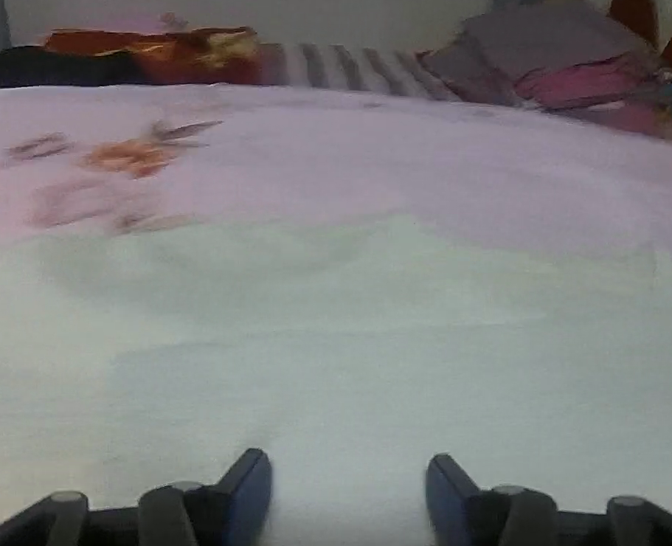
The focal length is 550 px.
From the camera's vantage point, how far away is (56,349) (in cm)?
18.5

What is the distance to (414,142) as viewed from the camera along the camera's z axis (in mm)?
367

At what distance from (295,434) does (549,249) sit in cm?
18.3

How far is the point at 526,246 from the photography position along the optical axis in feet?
0.921

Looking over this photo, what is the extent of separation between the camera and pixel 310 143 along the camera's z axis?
1.124ft

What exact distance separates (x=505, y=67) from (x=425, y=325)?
1331mm

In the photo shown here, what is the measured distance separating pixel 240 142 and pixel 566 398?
238 millimetres

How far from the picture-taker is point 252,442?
0.166 meters

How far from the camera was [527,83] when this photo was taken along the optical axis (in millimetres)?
1267

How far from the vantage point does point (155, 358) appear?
189 millimetres

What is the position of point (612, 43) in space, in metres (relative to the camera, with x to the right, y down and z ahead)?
(0.727, -0.640, 1.254)

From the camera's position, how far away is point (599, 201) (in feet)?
1.131

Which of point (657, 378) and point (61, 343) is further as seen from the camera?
point (657, 378)

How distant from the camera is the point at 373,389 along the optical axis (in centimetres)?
19.0

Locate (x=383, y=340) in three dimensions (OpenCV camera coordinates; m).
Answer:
(0.018, 0.026, 0.211)

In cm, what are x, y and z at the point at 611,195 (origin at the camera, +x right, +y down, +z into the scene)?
(19.6, -6.0, 35.8)

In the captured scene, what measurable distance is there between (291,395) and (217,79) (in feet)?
3.202

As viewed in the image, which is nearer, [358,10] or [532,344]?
[532,344]

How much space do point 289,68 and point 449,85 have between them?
0.440m

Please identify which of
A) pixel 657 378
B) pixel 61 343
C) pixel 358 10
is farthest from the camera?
pixel 358 10

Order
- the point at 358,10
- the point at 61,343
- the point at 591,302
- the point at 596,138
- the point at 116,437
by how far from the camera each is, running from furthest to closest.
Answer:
the point at 358,10 → the point at 596,138 → the point at 591,302 → the point at 61,343 → the point at 116,437

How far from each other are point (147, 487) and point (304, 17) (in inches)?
69.79

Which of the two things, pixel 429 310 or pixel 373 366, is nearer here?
pixel 373 366
